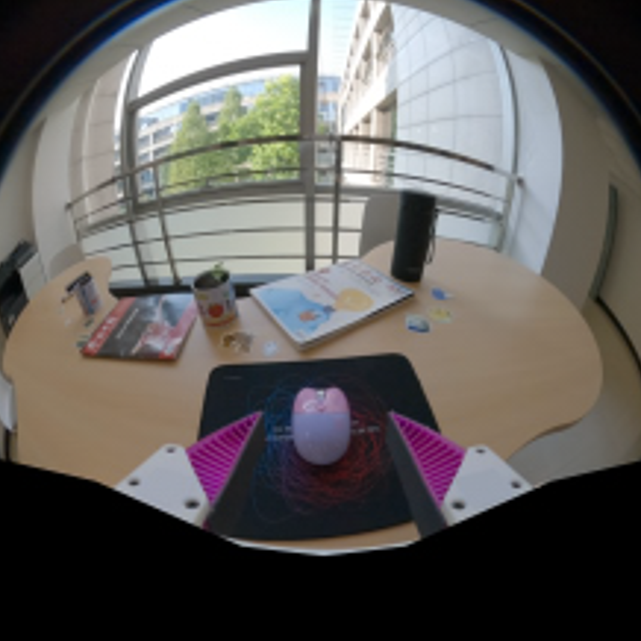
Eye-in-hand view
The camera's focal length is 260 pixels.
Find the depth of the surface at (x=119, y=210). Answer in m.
about 1.552 m
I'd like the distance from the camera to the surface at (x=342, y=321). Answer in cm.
about 43.8 cm
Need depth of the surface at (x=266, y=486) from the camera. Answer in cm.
about 22.8 cm
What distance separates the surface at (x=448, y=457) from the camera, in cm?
about 9.4 cm
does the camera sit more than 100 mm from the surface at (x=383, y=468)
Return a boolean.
true
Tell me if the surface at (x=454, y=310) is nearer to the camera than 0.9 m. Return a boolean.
true
